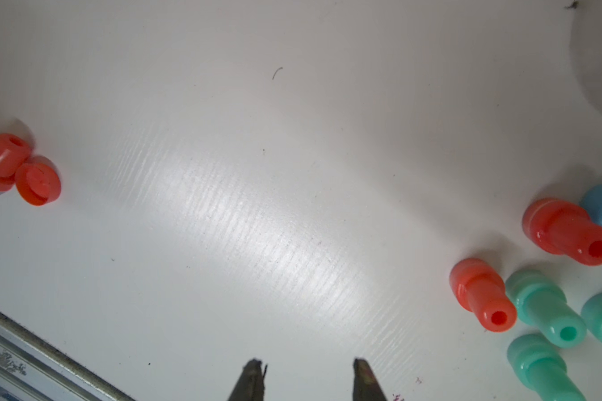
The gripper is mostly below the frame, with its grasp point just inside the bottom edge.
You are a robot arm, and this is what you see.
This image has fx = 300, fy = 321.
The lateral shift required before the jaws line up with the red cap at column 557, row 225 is 12.4 cm to the right.
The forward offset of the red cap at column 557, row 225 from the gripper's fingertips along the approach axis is 6.9 cm.
